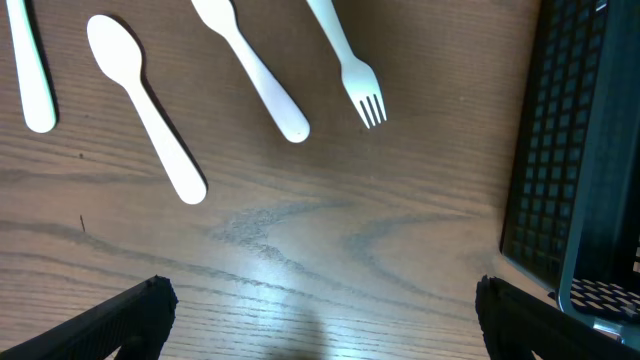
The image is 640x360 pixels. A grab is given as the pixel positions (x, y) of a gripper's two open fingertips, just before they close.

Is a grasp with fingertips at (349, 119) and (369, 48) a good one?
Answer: No

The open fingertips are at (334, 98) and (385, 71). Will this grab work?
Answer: Yes

